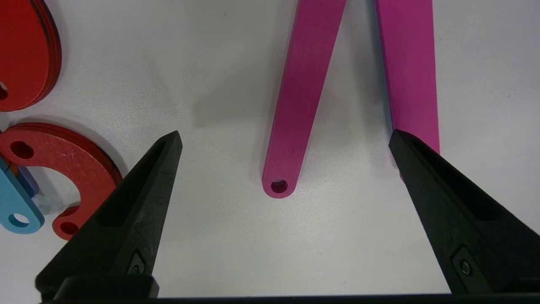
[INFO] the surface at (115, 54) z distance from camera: 4.7 inches
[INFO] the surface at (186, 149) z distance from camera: 5.6 inches
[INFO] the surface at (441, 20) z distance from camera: 4.6 inches
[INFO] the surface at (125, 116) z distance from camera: 5.2 inches
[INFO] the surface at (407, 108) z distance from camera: 4.9 inches
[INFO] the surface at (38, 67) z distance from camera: 4.5 inches
